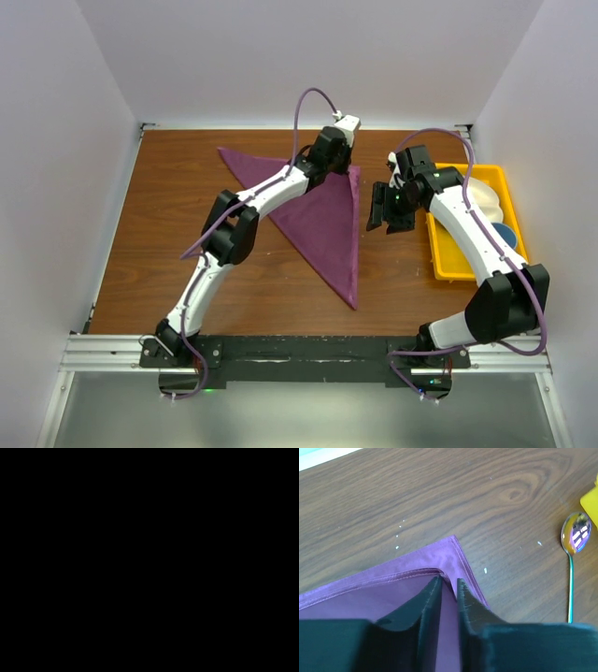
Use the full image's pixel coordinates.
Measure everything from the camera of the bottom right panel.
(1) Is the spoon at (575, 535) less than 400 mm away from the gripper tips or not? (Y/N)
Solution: Y
